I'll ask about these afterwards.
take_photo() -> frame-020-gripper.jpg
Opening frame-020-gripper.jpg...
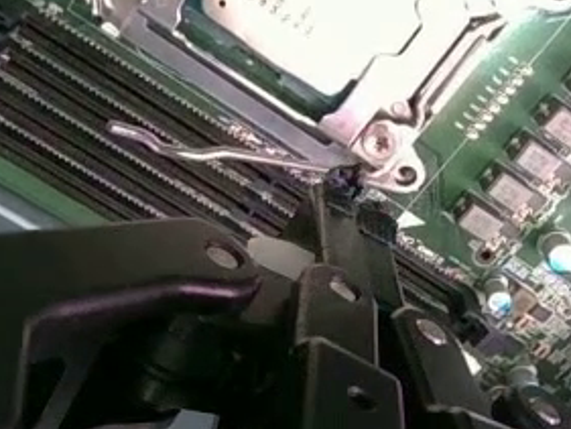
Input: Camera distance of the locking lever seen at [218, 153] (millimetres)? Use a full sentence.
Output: The range from the camera to the locking lever seen at [218, 153] is 202 millimeters.
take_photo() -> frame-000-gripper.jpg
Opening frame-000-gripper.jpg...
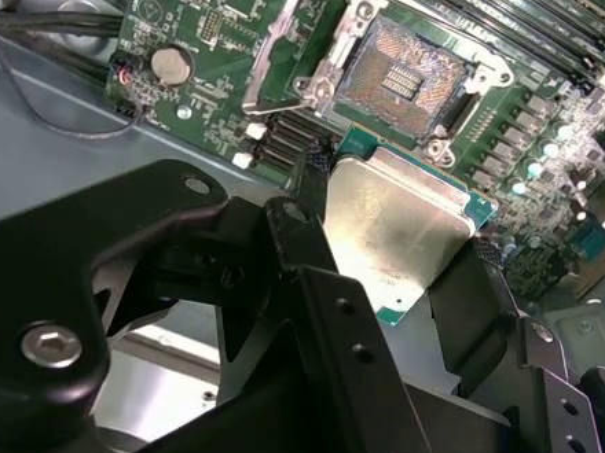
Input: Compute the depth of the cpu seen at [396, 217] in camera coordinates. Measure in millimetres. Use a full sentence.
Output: From the viewpoint of this photo, the cpu seen at [396, 217] is 142 millimeters away.
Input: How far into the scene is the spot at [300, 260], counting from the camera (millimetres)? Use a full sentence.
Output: The distance from the camera to the spot at [300, 260] is 100 millimeters.
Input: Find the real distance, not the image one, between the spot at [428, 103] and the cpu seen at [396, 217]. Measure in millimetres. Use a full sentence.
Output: The real-world distance between the spot at [428, 103] and the cpu seen at [396, 217] is approximately 173 millimeters.
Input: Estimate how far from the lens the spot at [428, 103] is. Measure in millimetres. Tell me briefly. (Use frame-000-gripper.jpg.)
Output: The scene depth at the spot at [428, 103] is 296 millimeters.
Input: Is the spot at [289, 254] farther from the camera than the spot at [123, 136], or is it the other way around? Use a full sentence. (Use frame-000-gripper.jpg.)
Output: Between the spot at [289, 254] and the spot at [123, 136], the one lying at greater depth is the spot at [123, 136].
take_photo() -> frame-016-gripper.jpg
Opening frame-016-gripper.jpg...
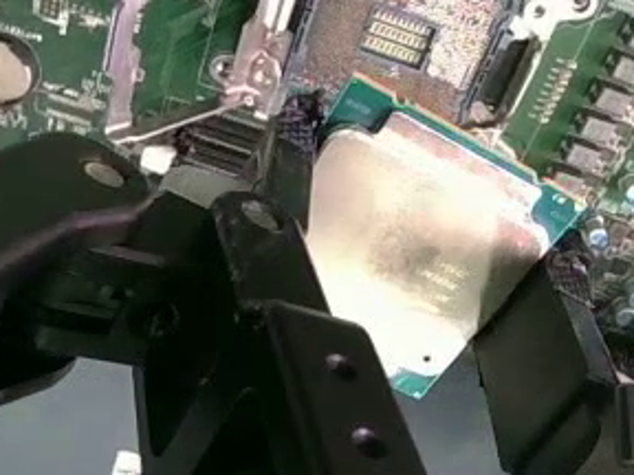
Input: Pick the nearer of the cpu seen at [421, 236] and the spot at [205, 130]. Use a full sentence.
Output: When the cpu seen at [421, 236] and the spot at [205, 130] are compared by distance to the camera, the closer is the cpu seen at [421, 236].
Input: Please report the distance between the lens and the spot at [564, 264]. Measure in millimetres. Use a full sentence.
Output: The z-distance from the camera to the spot at [564, 264] is 147 millimeters.
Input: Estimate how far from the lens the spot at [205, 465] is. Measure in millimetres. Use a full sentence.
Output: The spot at [205, 465] lies at roughly 96 millimeters from the camera.
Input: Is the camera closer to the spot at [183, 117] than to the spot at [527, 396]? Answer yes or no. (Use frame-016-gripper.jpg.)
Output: No
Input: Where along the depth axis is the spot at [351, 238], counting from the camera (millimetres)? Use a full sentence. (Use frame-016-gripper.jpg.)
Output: The spot at [351, 238] lies at roughly 146 millimeters from the camera.
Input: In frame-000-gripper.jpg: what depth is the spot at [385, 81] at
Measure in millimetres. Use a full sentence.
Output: From the lens, the spot at [385, 81] is about 292 millimeters away.
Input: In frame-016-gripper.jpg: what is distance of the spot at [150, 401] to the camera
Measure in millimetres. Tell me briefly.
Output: The spot at [150, 401] sits 112 millimeters from the camera.
